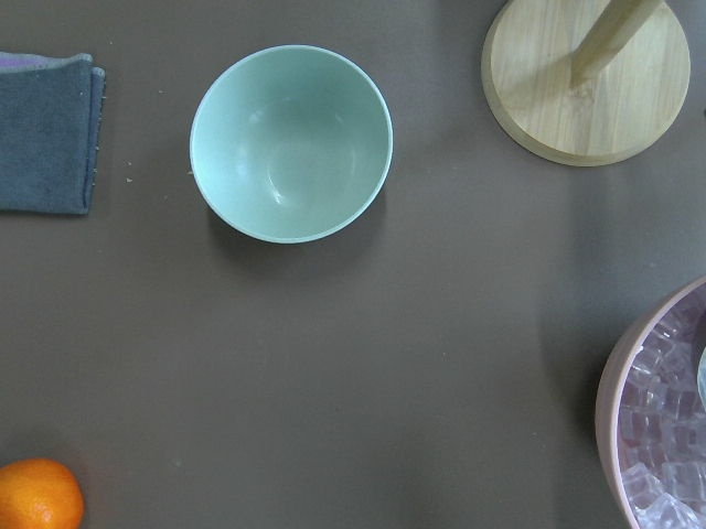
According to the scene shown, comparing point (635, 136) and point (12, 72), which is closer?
point (635, 136)

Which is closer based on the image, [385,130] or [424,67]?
[385,130]

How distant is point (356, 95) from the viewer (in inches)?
13.74

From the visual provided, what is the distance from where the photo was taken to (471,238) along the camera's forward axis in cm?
37.7

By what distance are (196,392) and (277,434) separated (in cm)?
6.8

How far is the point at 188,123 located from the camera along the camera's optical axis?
401 millimetres

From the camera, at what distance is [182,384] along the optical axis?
0.380 meters

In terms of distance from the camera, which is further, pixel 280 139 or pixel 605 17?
pixel 280 139

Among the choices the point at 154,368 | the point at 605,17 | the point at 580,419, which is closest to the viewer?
the point at 605,17

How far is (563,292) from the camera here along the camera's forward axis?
36.9 centimetres

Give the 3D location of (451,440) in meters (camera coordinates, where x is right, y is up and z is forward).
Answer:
(0.069, -0.126, 0.363)

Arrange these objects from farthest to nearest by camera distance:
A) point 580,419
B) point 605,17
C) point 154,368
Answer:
point 154,368 > point 580,419 > point 605,17

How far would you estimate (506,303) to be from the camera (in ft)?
1.215

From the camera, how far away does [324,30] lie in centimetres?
40.2

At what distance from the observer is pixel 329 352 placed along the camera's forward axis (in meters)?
0.375

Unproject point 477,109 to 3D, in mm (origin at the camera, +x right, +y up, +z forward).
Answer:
(93, 116, 387)

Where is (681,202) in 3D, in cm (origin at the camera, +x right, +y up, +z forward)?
(23.8, 4.4, 37.0)

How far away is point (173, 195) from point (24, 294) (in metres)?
0.139

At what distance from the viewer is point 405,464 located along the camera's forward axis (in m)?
0.363

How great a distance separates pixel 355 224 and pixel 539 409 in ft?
0.615

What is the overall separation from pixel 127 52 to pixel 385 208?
245mm

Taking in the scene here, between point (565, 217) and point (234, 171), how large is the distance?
0.244 meters

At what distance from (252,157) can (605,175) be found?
10.28 inches
